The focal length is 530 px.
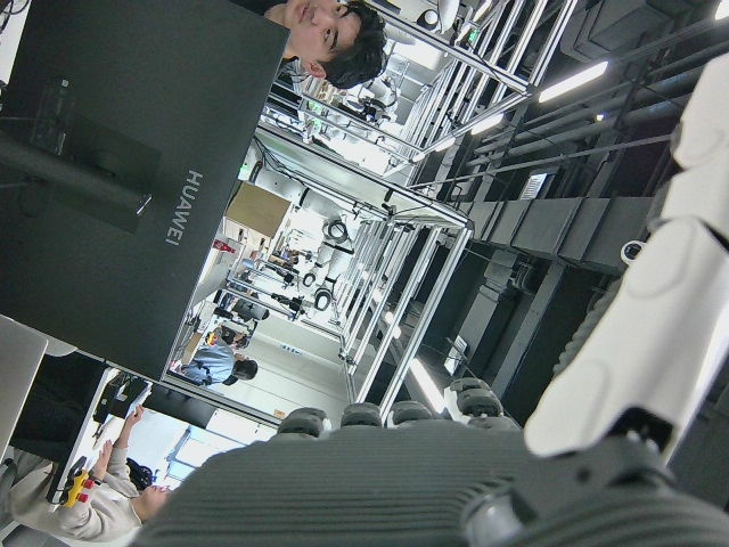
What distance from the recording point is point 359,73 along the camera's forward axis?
133.4 cm

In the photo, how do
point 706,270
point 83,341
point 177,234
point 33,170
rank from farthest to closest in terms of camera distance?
point 83,341 > point 177,234 > point 33,170 > point 706,270

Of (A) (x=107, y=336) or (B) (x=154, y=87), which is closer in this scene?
(B) (x=154, y=87)

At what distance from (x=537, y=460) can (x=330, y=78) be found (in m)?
1.364

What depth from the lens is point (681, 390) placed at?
10.4cm

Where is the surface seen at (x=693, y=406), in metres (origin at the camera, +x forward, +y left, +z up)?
(0.104, -0.065, -0.026)

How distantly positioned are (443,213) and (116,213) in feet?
5.521

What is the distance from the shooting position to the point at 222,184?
0.702 m

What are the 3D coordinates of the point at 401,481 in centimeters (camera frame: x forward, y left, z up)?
(10.4, -0.7, -4.0)

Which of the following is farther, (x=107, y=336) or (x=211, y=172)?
(x=107, y=336)

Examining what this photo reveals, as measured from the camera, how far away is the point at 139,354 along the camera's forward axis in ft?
2.528

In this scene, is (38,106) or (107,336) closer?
(38,106)

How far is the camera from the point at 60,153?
696 millimetres

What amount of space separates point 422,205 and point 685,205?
7.080ft

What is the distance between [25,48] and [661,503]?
0.827 metres

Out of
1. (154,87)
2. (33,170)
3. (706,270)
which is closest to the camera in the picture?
(706,270)

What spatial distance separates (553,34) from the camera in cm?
224.5

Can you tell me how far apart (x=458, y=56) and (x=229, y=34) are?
1766 millimetres

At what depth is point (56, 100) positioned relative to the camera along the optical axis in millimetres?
681

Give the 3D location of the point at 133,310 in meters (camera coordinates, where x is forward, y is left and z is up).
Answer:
(0.748, 0.329, -0.047)

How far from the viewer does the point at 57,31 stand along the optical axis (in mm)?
664

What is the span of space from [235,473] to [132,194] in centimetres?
60.4

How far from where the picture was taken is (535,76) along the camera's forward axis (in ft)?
7.407
